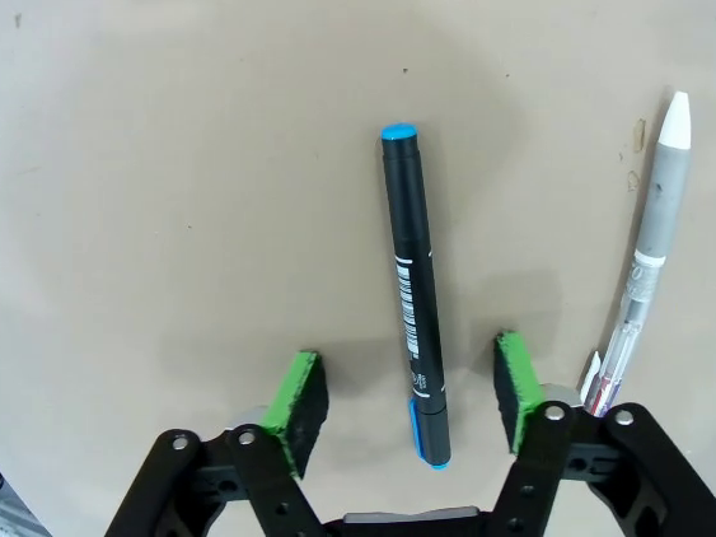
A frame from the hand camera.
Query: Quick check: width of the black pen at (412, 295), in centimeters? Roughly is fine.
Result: 1 centimeter
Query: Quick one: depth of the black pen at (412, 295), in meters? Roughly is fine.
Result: 0.13 meters
